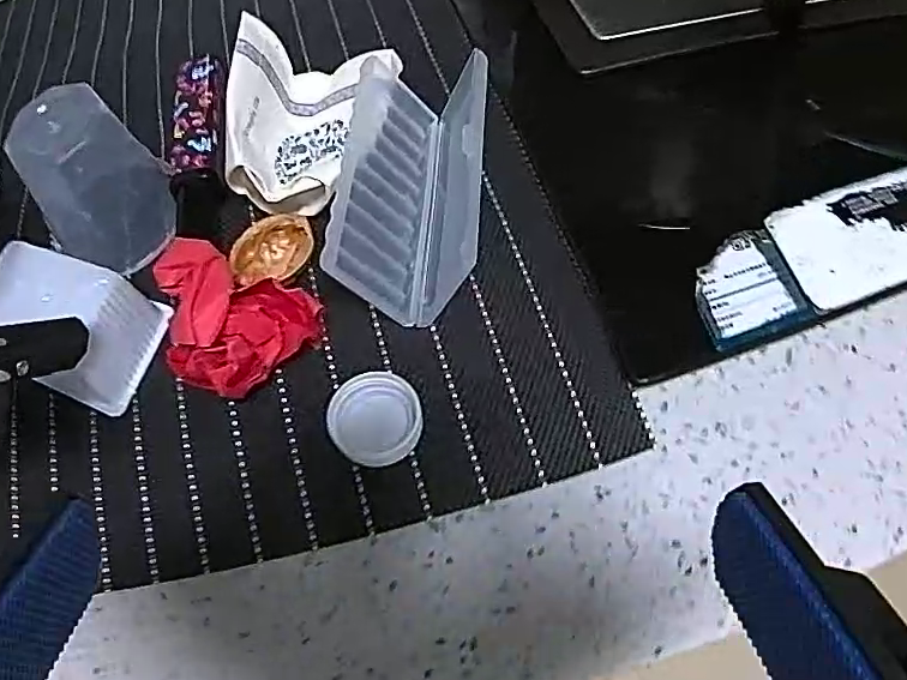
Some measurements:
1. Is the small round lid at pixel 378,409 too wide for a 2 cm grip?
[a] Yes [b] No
[a]
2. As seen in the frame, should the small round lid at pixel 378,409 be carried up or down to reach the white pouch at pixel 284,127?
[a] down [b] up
[b]
